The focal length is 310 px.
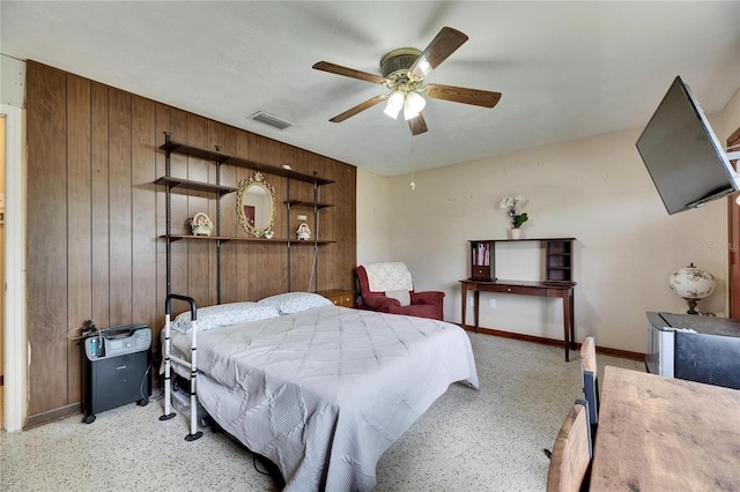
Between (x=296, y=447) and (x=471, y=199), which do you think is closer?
(x=296, y=447)

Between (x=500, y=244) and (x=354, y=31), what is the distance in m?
3.37

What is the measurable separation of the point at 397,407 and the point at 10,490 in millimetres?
2015

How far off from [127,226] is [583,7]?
347 centimetres

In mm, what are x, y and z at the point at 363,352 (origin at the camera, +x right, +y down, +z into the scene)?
(-39, 655, 1892)

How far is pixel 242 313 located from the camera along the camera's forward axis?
271 centimetres

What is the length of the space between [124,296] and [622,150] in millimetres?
5103

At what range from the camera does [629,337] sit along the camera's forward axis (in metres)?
3.38

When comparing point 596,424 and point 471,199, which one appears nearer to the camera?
point 596,424

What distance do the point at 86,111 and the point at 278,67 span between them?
154 centimetres

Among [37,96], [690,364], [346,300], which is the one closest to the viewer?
[690,364]

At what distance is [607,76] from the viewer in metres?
2.32

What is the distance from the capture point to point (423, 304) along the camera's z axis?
4168 millimetres

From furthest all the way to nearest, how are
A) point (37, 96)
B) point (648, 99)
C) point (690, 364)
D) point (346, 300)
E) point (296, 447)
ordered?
1. point (346, 300)
2. point (648, 99)
3. point (37, 96)
4. point (690, 364)
5. point (296, 447)

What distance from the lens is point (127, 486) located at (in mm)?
1599

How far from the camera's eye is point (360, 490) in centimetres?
137

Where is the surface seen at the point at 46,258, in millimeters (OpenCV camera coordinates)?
(-2298, 86, 2195)

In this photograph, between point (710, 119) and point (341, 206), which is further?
point (341, 206)

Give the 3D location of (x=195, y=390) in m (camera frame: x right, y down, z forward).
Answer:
(-1.13, 0.94, 2.00)

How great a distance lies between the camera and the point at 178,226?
286cm

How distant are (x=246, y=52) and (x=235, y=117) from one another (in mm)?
1105

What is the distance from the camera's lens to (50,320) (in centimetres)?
221

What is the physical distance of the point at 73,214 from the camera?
7.58ft
